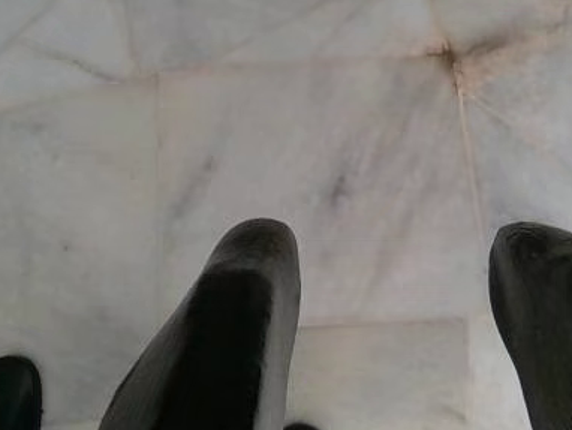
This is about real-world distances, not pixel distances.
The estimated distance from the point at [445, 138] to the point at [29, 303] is 52.1 cm.
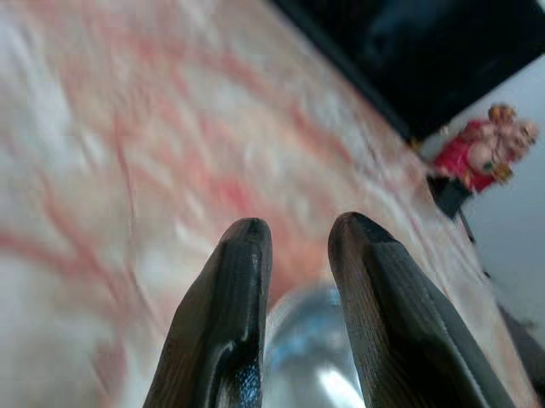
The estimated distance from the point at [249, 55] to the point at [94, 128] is 29.4 cm.
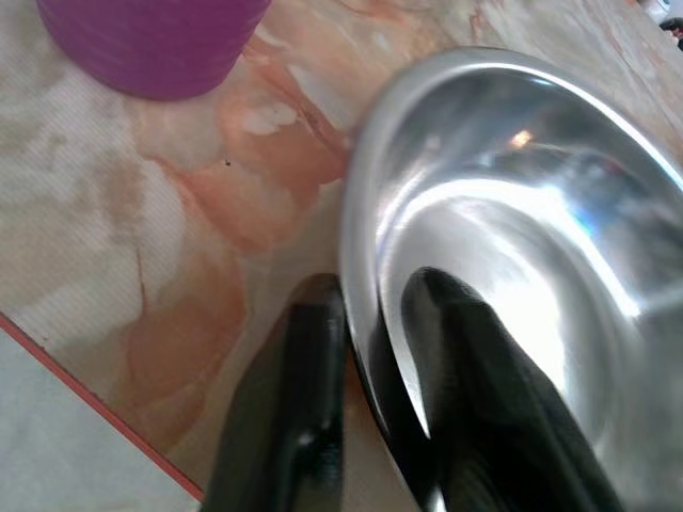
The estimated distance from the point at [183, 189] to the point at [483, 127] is 10.3 cm.
